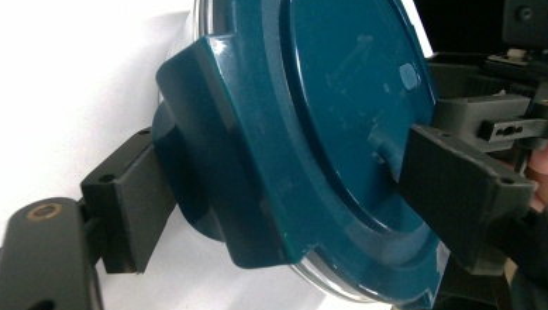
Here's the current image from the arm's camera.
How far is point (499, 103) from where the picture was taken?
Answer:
114 millimeters
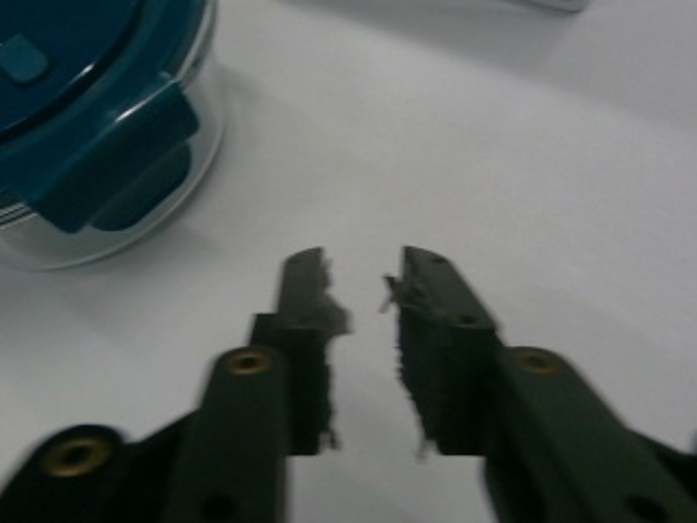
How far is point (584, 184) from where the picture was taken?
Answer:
178 millimeters
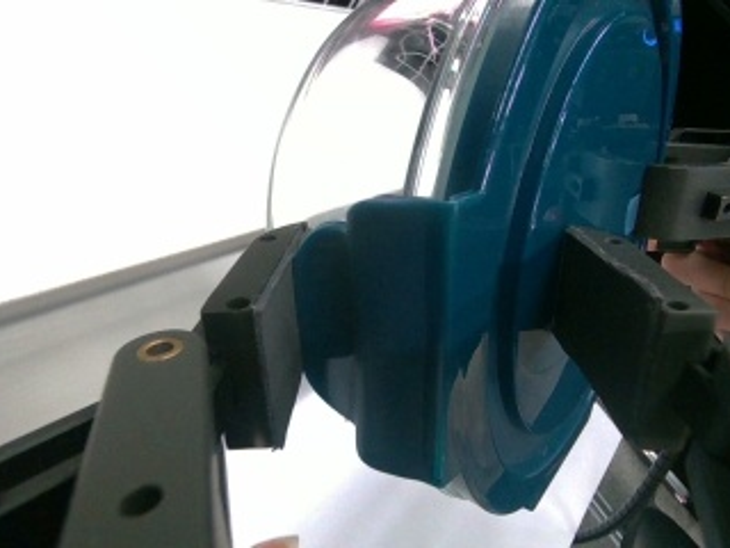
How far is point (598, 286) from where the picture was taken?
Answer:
91 millimeters
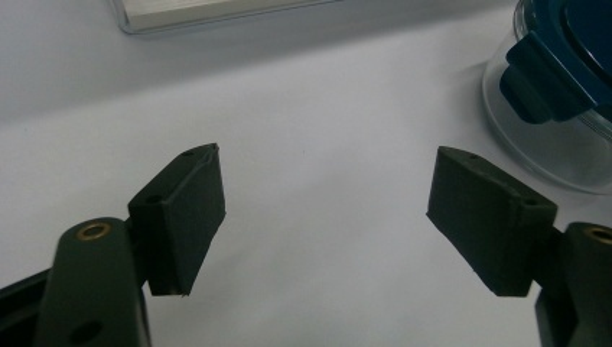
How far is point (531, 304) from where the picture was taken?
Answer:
164 millimeters
